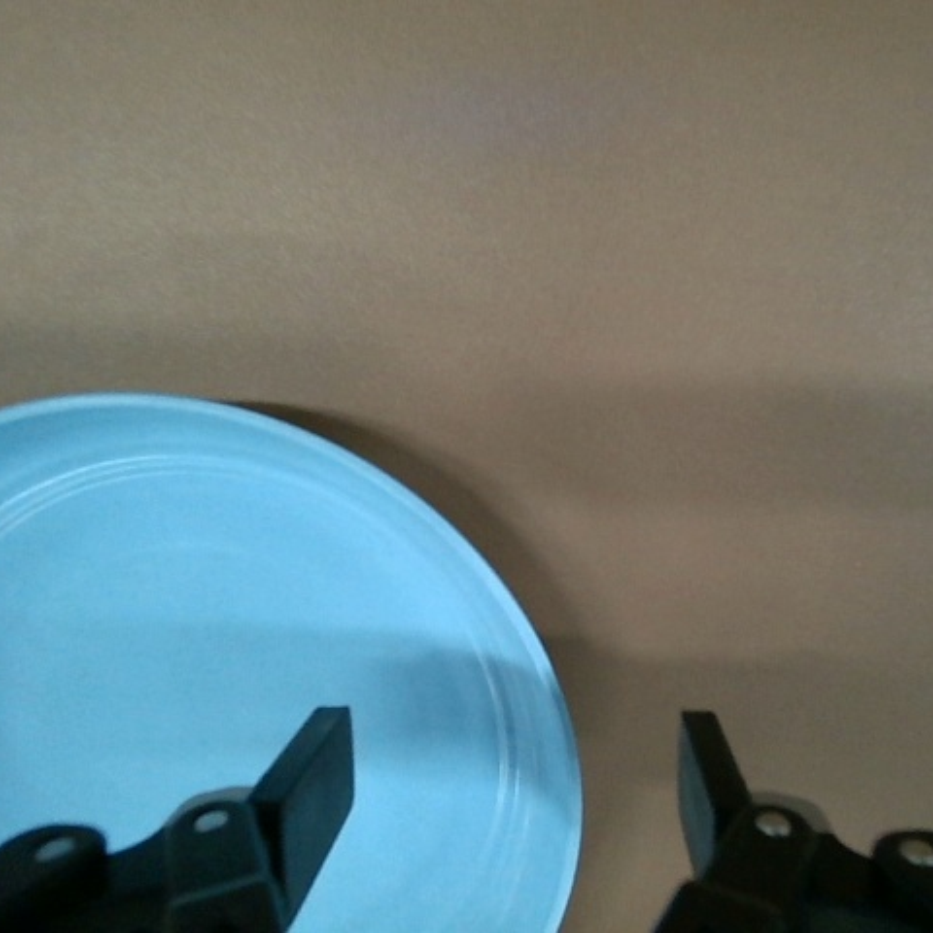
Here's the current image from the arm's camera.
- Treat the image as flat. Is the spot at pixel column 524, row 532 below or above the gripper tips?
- In the image, the spot at pixel column 524, row 532 is above the gripper tips.
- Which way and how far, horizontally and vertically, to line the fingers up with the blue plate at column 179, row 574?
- Shift 9 cm to the left and 3 cm up.
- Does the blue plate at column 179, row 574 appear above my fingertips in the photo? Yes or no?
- Yes.
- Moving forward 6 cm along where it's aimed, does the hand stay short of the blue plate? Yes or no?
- no
